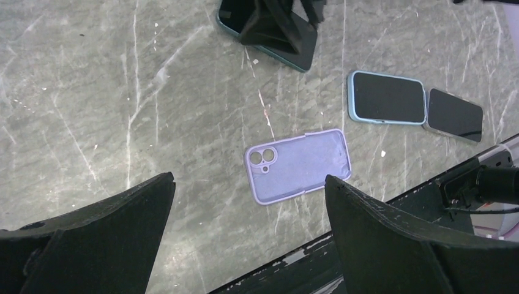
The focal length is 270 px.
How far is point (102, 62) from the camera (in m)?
0.289
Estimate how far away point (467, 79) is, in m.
0.501
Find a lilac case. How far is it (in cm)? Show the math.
Location: (289, 165)
Edges: (292, 138), (305, 192)
Apparent span = √((305 − 292)² + (192 − 138)²) = 56 px
Physical span ≈ 7.5 cm
Depth = focal length × physical span / apparent span = 270 × 7.5 / 56 = 36.2 cm
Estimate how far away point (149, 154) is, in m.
0.300
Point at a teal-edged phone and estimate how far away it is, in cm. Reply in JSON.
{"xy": [238, 12], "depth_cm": 32.3}
